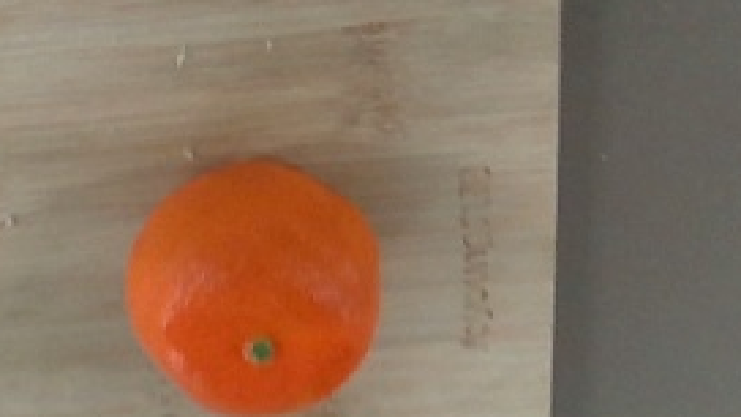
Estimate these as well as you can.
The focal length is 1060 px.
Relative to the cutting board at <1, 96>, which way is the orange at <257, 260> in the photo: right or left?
right

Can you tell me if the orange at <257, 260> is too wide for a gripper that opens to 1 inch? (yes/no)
yes

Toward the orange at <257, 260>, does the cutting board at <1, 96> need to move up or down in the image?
down

